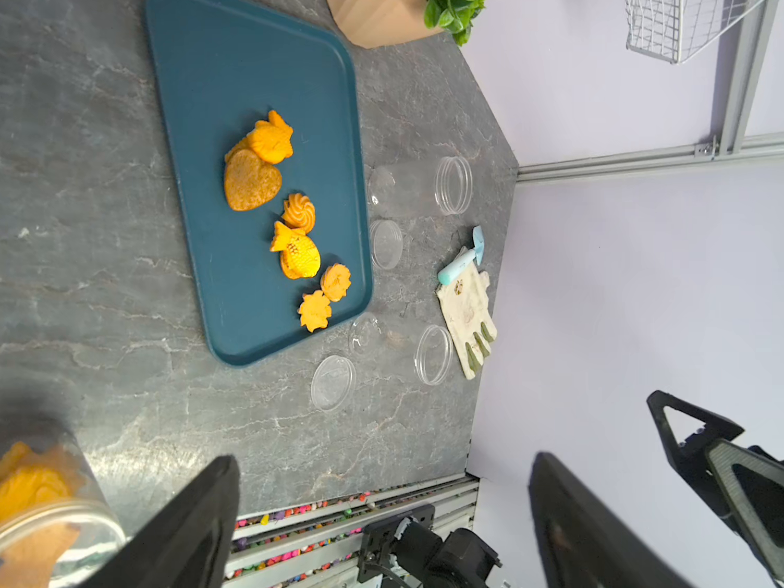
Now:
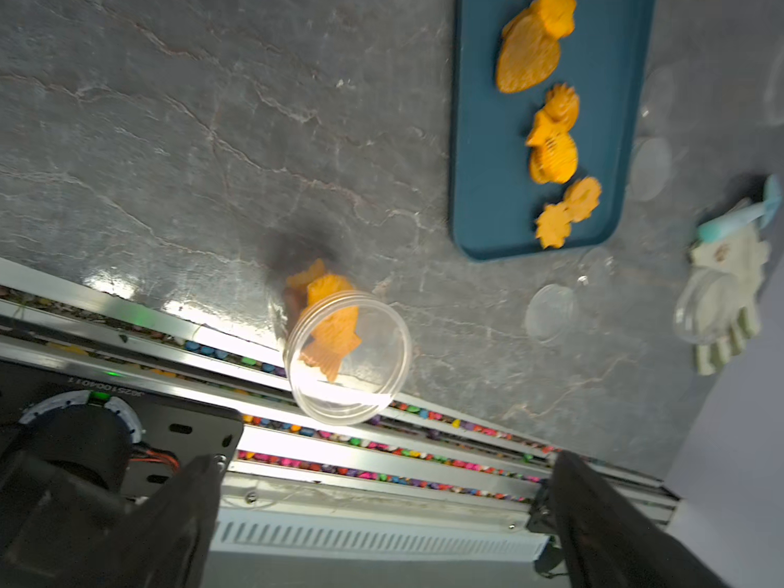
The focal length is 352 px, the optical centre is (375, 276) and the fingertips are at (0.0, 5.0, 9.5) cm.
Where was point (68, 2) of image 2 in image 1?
out of view
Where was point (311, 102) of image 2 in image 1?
out of view
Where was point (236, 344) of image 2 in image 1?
out of view
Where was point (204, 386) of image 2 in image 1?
out of view
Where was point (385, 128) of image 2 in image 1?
[101, 266]
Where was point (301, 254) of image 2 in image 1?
out of view
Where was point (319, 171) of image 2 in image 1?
[9, 332]
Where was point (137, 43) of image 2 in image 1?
out of view
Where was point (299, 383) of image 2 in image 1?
out of view
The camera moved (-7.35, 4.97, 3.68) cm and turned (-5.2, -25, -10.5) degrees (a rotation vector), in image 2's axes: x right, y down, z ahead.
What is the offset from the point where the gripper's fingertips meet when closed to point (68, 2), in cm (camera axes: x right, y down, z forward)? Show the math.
In image 1: out of view, so can't triangulate
Depth by eye ≈ 18.8 cm
Right of the camera ≈ -16.5 cm
Down from the camera ≈ -13.8 cm
Offset = (right, down, depth) − fingertips = (-16.5, -13.8, 18.8) − (0.0, 5.0, 9.5) = (-16.5, -18.8, 9.3) cm
Would the fingertips close on that exact spot? no
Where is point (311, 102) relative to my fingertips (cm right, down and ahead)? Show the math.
In image 1: out of view, so can't triangulate
Depth by eye ≈ 24.6 cm
Right of the camera ≈ -4.5 cm
Down from the camera ≈ -11.4 cm
Offset = (right, down, depth) − fingertips = (-4.5, -11.4, 24.6) − (0.0, 5.0, 9.5) = (-4.5, -16.4, 15.1) cm
Would the fingertips close on that exact spot? no
